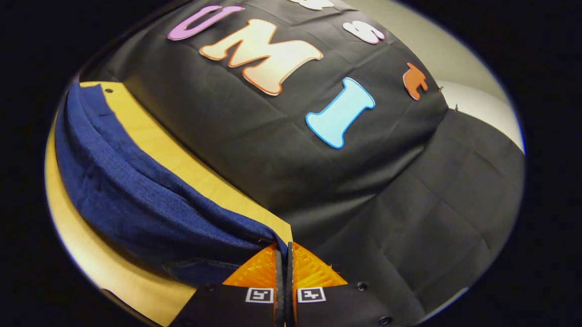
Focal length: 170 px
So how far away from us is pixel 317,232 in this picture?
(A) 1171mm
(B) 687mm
(B)
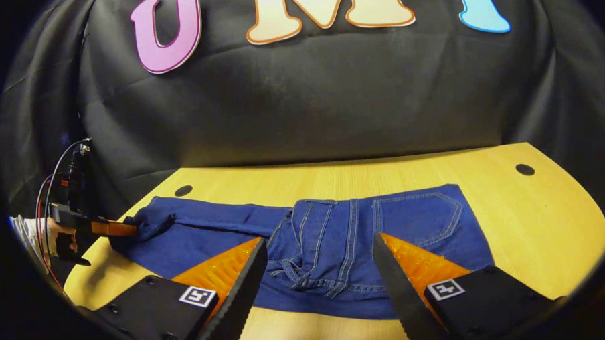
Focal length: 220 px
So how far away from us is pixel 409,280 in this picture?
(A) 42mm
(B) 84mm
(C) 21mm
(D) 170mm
(B)
